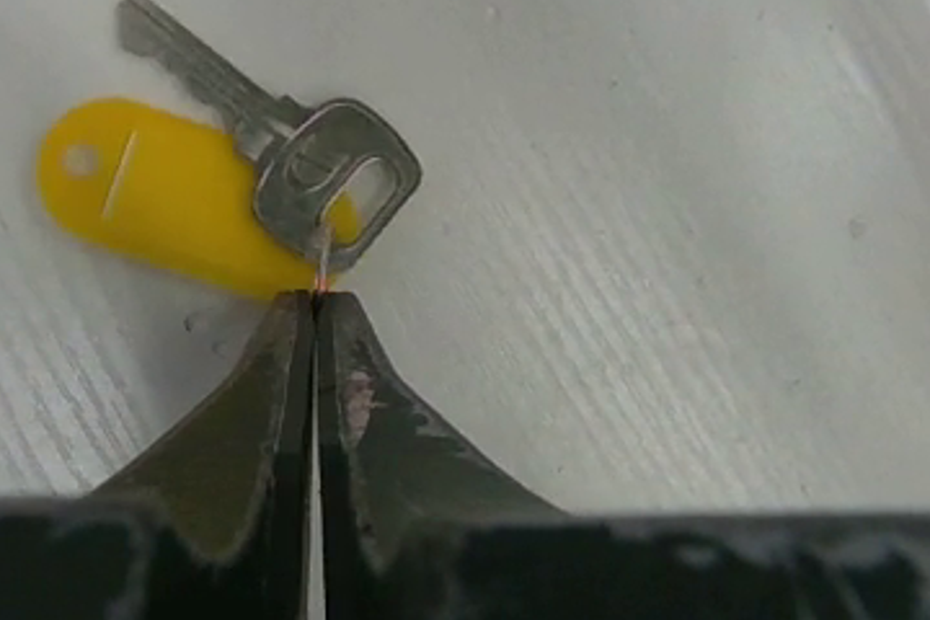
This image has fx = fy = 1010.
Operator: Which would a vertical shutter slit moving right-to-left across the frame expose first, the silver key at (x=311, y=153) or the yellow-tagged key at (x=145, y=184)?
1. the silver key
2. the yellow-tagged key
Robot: 1. the silver key
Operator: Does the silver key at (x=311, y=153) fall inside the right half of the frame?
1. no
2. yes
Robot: 1. no
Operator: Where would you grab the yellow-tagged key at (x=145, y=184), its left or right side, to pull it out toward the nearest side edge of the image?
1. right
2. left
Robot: 2. left
